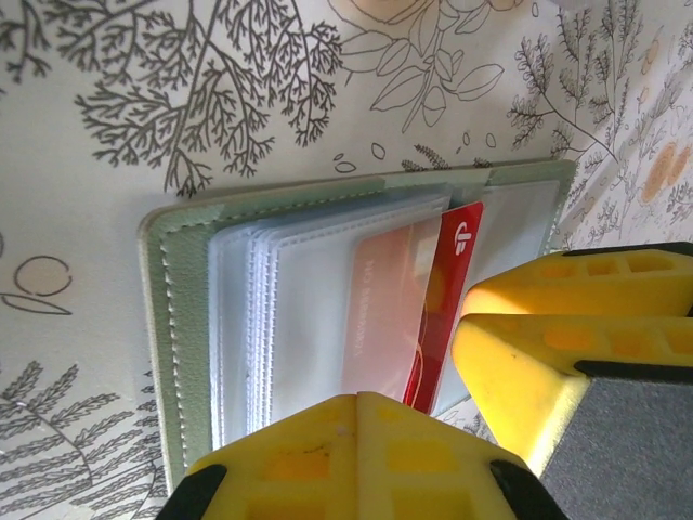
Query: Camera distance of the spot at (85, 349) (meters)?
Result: Around 0.076 m.
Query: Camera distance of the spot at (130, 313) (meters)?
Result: Around 0.079 m.
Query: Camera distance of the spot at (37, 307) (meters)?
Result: Around 0.068 m.
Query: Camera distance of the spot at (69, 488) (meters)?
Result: Around 0.086 m.
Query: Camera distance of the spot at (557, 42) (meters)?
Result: Around 0.132 m.
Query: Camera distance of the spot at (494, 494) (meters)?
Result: Around 0.056 m.
